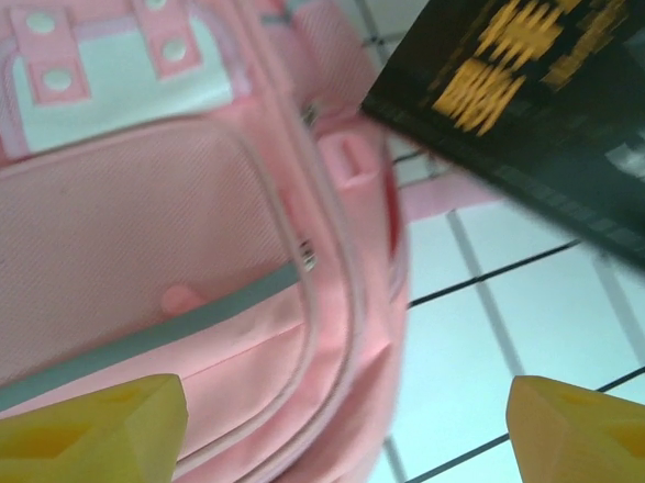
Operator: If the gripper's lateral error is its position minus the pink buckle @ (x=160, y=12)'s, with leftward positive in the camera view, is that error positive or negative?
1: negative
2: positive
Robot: 1
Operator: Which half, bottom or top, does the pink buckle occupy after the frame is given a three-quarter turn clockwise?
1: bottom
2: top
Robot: 1
